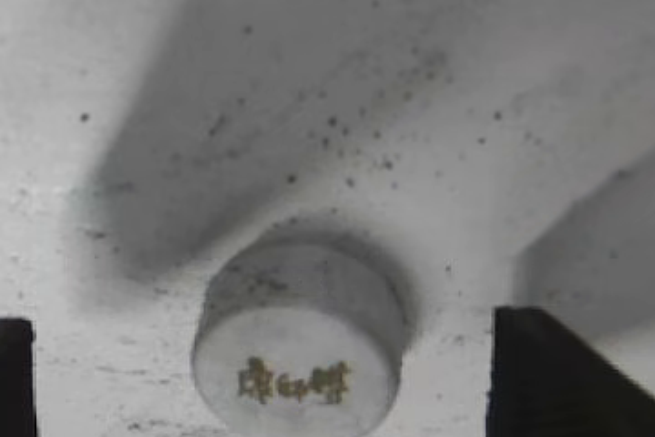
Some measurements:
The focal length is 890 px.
From the wrist camera view, how far is the cap @ (301, 341) from the fingertips? Say it as you would aloud. Answer: one centimetre
